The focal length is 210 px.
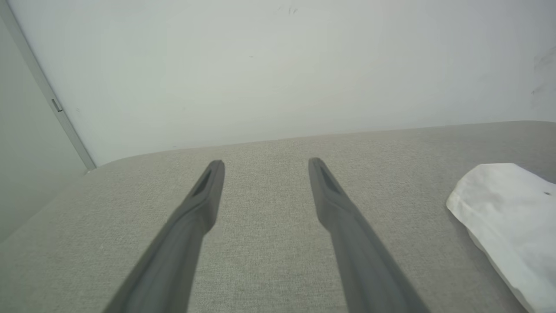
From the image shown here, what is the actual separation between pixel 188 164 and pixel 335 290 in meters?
0.320

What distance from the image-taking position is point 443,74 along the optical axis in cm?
56.8

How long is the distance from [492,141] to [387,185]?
10.81 inches

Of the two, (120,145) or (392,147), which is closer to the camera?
(392,147)

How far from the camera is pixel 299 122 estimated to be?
0.623 meters

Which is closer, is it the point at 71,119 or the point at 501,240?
the point at 501,240

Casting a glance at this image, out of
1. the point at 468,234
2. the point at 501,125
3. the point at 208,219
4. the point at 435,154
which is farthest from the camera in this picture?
the point at 501,125

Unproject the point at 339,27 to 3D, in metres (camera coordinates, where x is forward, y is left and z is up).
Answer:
(0.512, -0.154, 0.301)

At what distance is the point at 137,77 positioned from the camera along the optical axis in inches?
21.80

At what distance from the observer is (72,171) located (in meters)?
0.598

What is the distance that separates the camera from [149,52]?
0.526 meters

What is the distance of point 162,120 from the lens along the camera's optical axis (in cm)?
61.3

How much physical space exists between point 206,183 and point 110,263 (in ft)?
0.745

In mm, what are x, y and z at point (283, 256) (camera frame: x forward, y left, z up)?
(211, -7, -106)

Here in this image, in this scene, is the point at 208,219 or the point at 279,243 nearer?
the point at 208,219

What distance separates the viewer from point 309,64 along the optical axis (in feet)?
1.803

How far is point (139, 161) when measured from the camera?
441 mm

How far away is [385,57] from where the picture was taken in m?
0.545

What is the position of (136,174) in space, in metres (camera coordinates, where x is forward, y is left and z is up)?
(0.388, 0.259, -0.044)

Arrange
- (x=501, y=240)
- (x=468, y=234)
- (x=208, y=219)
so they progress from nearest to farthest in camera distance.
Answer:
(x=208, y=219), (x=501, y=240), (x=468, y=234)

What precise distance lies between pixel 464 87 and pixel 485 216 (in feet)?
1.900

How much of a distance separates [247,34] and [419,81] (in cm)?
48.0

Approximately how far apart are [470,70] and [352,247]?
0.761 meters
